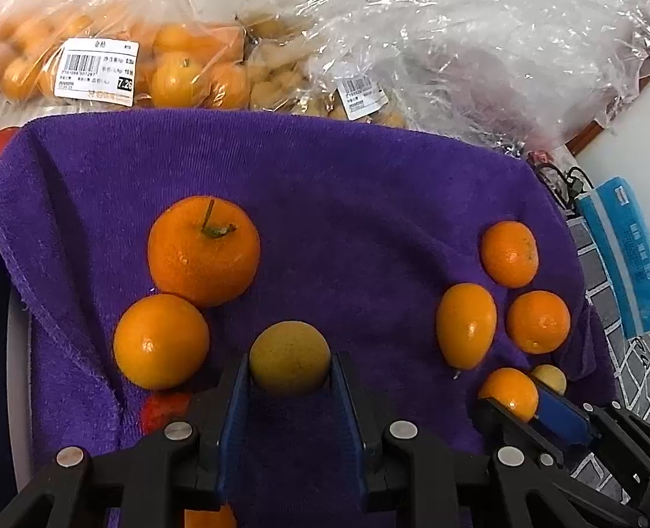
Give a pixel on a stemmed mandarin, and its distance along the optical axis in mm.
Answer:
(204,249), 115 mm

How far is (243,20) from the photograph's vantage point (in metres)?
0.191

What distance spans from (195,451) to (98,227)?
10.9 centimetres

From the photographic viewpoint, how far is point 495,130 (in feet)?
0.817

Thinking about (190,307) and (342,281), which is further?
(342,281)

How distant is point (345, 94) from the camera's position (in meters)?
0.199

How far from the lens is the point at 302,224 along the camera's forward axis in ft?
0.579

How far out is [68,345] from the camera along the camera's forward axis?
0.100 meters

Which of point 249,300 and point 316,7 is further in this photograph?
point 316,7

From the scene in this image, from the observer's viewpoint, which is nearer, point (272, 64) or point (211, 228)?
point (211, 228)

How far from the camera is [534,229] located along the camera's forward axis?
0.777 ft

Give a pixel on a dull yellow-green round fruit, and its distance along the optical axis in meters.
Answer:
(289, 358), 0.109 meters

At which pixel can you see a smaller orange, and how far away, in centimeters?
[161, 342], 10.2 centimeters

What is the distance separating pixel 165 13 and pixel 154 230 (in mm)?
143

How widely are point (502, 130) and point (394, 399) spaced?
0.222 m

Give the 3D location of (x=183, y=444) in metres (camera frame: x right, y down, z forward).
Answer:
(-0.031, 0.040, 0.069)

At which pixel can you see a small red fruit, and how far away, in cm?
(163, 409), 10.3 cm

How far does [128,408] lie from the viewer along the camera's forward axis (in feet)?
0.364

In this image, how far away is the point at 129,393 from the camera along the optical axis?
0.113m

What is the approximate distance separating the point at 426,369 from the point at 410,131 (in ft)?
0.430

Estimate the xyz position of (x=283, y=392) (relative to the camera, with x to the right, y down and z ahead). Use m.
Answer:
(-0.013, 0.042, 0.112)

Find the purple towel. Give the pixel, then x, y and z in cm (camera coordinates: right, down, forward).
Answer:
[354,191], at (1.6, -4.0, 19.4)
